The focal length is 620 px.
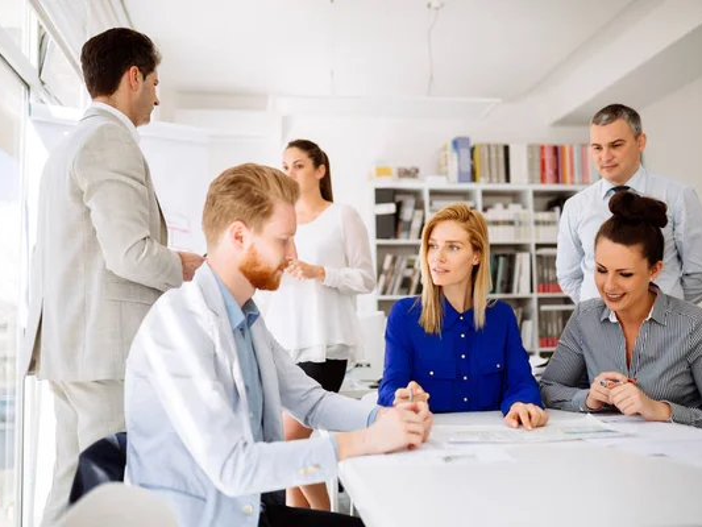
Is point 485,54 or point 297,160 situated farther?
point 485,54

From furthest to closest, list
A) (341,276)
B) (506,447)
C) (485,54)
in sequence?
(485,54)
(341,276)
(506,447)

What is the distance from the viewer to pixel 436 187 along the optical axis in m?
5.23

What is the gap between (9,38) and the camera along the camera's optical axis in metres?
2.31

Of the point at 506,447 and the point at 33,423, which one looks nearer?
the point at 506,447

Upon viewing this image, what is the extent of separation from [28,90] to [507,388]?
2.30m

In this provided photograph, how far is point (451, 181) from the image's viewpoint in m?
5.29

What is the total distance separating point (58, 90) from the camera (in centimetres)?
314

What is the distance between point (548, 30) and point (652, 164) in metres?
1.54

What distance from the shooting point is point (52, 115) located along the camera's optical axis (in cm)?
250

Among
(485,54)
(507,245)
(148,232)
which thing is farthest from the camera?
(507,245)

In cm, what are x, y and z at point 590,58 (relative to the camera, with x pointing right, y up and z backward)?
(185, 158, -478)

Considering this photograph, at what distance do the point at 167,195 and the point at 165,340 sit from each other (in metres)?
2.35

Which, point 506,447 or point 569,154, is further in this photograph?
point 569,154

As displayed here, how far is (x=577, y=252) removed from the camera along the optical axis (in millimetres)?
2457

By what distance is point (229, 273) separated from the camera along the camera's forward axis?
1.18m

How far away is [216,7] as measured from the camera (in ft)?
12.8

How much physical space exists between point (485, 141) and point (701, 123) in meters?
1.79

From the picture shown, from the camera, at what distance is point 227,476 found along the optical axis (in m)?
0.95

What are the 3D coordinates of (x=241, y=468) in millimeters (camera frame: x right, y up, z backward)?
(-165, -310, -951)

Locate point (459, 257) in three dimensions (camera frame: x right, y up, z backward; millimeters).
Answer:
(309, 17, -1782)

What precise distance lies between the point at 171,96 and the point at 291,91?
101 cm

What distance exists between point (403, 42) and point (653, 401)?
354 centimetres
